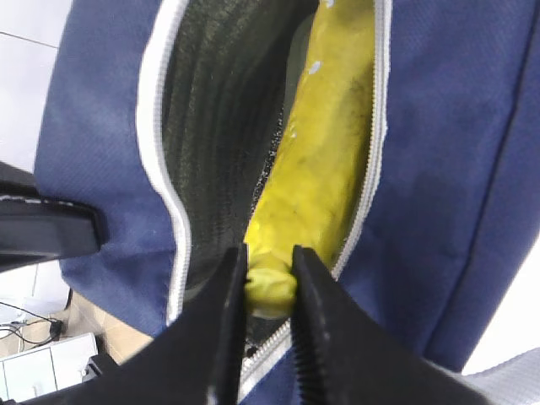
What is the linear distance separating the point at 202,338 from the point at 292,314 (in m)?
0.04

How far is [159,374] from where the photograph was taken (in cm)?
6.3

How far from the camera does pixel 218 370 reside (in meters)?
0.06

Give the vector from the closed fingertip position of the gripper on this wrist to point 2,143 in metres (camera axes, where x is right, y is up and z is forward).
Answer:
(-0.572, 0.118, 0.765)

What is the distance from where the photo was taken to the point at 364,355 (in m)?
0.07

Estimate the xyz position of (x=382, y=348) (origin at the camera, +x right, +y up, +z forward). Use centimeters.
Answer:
(1.9, -2.7, 7.1)

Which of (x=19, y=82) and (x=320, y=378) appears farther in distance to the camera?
(x=19, y=82)

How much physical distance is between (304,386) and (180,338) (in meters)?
0.04

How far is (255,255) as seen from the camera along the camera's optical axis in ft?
0.35

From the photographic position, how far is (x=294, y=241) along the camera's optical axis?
0.11 meters

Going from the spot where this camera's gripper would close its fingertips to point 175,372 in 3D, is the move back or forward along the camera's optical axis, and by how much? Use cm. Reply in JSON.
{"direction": "back", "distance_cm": 5.8}

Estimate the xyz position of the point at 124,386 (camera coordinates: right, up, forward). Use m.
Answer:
(-0.021, -0.028, 0.059)

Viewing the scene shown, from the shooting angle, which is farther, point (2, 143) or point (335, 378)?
point (2, 143)

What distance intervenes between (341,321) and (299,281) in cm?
2.1

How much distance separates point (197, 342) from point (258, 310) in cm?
2.7

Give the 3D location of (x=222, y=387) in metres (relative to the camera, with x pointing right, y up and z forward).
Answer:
(-0.007, -0.030, 0.061)

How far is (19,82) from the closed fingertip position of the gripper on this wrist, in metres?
0.98

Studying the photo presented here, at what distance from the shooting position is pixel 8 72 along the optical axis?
882mm

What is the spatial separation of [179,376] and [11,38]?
1036 millimetres

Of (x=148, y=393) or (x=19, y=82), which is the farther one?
(x=19, y=82)

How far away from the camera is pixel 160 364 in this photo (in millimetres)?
66

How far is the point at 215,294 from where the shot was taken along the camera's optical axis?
90mm

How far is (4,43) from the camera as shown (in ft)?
2.86
